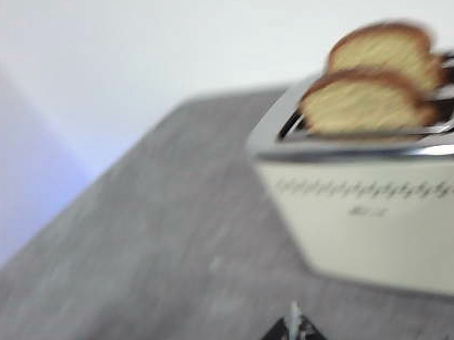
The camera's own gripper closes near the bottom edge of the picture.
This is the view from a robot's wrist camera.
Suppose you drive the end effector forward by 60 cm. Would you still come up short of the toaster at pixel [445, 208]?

no

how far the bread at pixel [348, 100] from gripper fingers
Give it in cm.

approx 28.0 cm

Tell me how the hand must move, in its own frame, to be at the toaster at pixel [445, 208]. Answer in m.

It's 0.114 m to the right, 0.042 m down and 0.233 m forward in the gripper's frame.

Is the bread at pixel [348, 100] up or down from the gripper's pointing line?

In the end effector's frame, the vertical direction toward the bread at pixel [348, 100] is up.

